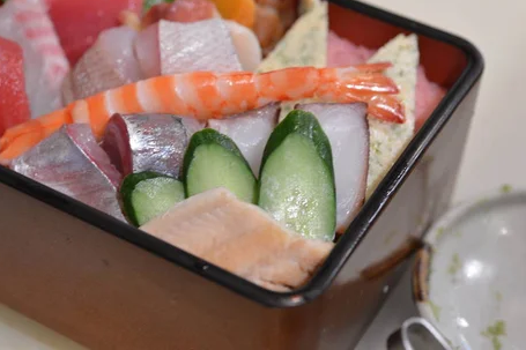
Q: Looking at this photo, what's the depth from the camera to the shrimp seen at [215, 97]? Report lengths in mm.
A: 458
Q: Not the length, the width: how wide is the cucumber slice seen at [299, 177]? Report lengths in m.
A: 0.022
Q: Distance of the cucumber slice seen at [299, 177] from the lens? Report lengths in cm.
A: 42.4
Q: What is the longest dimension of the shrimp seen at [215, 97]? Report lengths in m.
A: 0.126
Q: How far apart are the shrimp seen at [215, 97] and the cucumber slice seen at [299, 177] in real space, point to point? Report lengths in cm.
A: 4.8
